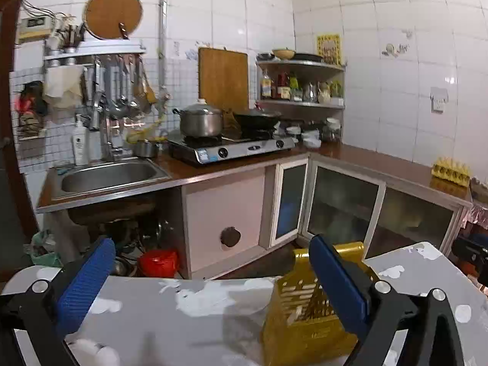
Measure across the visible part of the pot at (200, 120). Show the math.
Actual size ~ 23.7 cm
Opposite edges: (180, 128), (222, 112)
Size in the image = sqrt((222 - 180)**2 + (128 - 112)**2) = 45 px
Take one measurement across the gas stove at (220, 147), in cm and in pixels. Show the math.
Actual size ~ 73.0 cm
Opposite edges: (168, 147), (289, 149)
Size in the image = sqrt((289 - 168)**2 + (149 - 147)**2) = 121 px
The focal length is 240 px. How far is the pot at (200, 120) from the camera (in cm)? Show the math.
Distance = focal length * actual size / size in the image = 240 * 23.7 / 45 = 126.4 cm
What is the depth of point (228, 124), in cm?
166.9
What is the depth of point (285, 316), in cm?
20.9
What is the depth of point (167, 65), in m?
1.39
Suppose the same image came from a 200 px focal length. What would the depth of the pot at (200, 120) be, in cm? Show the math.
Distance = focal length * actual size / size in the image = 200 * 23.7 / 45 = 105.3 cm
